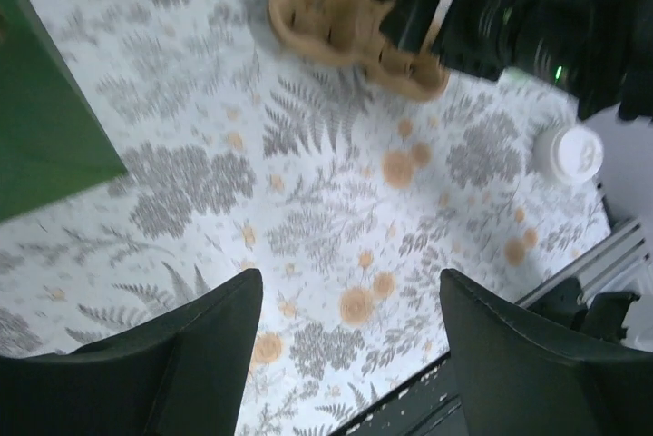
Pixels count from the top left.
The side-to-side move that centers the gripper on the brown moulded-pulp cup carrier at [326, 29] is 3 cm to the left.
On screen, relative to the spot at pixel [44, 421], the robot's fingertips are higher.
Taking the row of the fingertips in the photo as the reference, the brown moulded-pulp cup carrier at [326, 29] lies above it.
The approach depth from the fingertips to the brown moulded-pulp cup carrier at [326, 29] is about 37 cm.
